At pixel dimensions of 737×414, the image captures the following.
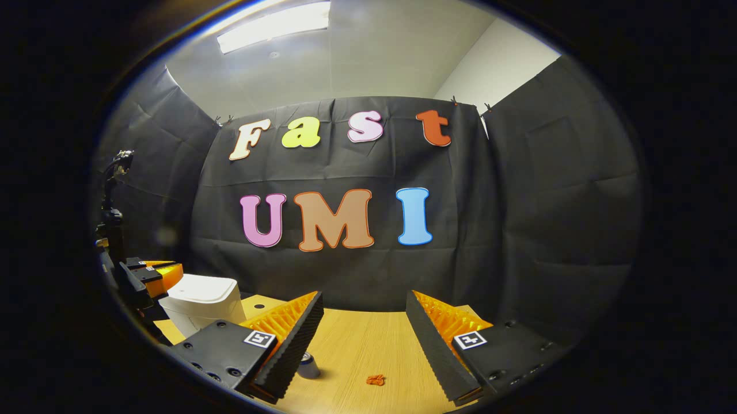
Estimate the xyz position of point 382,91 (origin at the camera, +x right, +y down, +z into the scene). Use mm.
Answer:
(217, -1787, 1711)

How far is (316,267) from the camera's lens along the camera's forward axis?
0.84 metres

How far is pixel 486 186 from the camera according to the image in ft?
2.75

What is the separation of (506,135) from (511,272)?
878mm

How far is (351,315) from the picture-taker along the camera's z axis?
735 mm

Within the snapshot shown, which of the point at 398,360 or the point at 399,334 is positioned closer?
the point at 398,360

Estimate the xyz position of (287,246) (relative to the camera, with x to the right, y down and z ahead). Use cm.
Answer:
(-36.7, 11.6, 86.1)

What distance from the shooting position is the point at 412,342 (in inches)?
19.27

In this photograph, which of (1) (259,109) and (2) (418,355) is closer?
(2) (418,355)

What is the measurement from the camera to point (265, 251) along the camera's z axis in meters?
0.86

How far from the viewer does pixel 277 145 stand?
39.46 inches

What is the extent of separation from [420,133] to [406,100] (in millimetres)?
407

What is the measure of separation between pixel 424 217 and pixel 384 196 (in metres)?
0.22

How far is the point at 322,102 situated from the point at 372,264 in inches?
51.50

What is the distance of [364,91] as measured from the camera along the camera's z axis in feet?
5.56

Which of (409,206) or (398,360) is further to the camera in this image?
(409,206)

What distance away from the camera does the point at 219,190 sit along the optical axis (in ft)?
3.06

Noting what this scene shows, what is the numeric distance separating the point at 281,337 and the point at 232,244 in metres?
1.05

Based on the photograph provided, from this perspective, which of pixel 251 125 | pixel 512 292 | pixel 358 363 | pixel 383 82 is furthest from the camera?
pixel 383 82

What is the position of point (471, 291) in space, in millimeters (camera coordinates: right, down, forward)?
(525, 366, 765)

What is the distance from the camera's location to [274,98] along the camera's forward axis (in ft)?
5.44

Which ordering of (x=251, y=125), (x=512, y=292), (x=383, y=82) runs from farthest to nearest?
1. (x=383, y=82)
2. (x=251, y=125)
3. (x=512, y=292)

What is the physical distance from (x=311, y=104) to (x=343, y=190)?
897mm
